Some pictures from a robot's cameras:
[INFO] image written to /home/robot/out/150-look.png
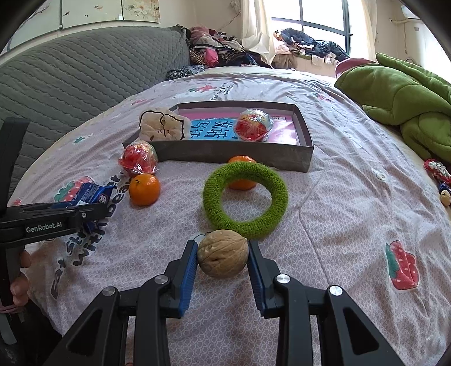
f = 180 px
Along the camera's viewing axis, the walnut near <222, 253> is 9.6 centimetres out.
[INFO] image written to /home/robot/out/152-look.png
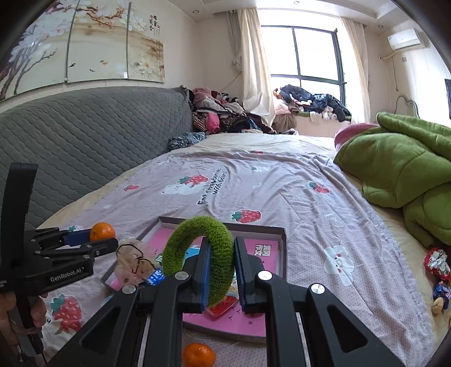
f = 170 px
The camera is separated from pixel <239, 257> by 9.3 centimetres.
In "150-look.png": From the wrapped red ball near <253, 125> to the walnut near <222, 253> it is 19.8 centimetres.
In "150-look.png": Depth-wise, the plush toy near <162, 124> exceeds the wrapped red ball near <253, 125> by 4.5 centimetres.
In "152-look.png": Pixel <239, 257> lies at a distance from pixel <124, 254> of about 23.9 centimetres.
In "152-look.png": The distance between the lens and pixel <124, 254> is 24.4 centimetres.
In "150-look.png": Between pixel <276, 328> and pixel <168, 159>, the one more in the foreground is pixel <276, 328>.
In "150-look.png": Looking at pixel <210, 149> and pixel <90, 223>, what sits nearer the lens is pixel <90, 223>.
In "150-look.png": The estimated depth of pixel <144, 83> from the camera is 98.7 centimetres.
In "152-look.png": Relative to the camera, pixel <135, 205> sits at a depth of 51.6 centimetres.
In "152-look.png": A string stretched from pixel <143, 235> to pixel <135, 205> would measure 19.6 centimetres.
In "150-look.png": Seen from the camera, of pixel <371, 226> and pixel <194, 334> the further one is pixel <371, 226>.
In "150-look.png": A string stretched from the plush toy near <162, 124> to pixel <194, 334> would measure 30.5 centimetres.
